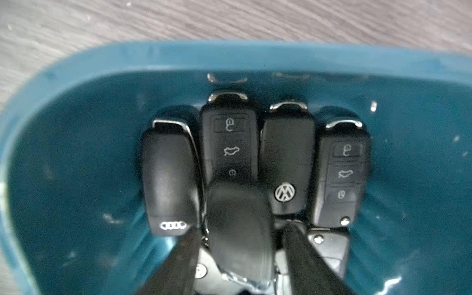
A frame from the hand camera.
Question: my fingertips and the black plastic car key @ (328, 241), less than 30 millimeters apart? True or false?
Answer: False

